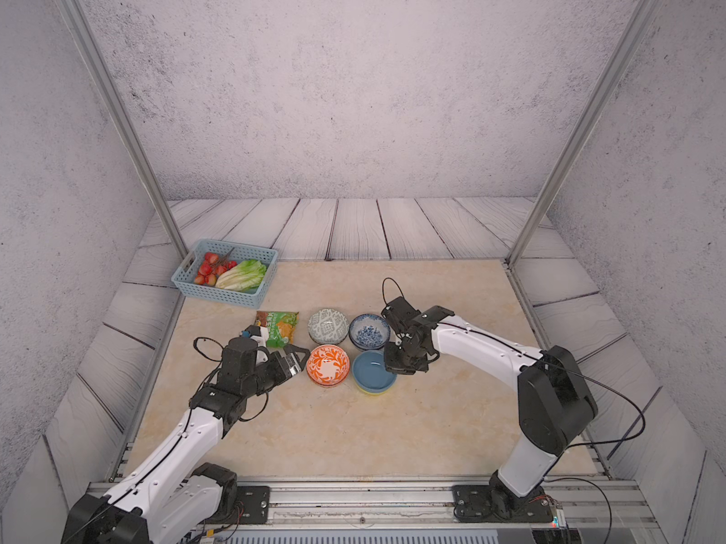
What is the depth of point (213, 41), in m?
0.770
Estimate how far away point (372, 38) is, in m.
0.769
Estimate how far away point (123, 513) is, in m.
0.419
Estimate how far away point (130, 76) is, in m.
0.817
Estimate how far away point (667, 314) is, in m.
0.694
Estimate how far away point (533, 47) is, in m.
0.782
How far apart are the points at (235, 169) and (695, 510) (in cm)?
128.6
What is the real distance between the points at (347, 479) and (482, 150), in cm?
93.4
